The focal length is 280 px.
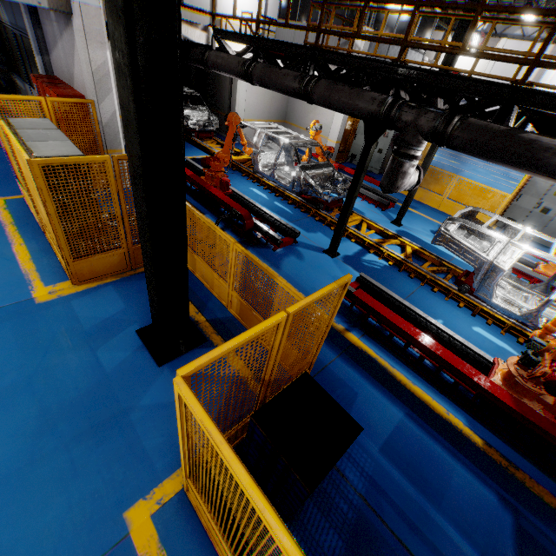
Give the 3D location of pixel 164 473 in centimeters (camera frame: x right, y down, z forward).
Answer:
(-130, 224, 319)

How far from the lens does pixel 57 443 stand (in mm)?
3229

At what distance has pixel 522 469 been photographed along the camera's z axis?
396 cm

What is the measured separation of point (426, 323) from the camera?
5656mm

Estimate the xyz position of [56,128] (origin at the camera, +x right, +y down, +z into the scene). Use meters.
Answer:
(-4.00, -2.70, 5.01)

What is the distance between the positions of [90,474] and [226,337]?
2396 mm

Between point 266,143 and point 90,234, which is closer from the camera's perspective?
point 90,234

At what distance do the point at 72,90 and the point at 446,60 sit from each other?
13506 millimetres

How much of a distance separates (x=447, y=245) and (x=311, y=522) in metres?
5.97

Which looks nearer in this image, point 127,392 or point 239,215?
point 127,392

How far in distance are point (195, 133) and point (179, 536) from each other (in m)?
14.2

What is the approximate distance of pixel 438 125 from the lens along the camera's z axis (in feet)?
14.5

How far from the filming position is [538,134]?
381 cm

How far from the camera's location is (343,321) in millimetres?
5637

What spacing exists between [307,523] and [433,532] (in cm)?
149

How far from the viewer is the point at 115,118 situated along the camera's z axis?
7.39 metres

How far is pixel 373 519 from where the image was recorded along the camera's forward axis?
3207 millimetres

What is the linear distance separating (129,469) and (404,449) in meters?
3.54

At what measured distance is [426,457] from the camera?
3.85m

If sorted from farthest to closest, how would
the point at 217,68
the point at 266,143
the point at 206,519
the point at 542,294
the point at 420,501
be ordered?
1. the point at 266,143
2. the point at 217,68
3. the point at 542,294
4. the point at 420,501
5. the point at 206,519

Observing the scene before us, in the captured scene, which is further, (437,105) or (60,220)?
(437,105)

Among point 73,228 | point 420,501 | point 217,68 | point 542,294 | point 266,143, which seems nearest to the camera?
point 420,501

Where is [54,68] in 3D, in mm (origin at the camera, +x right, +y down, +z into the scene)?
(-6890, -6462, 8562)
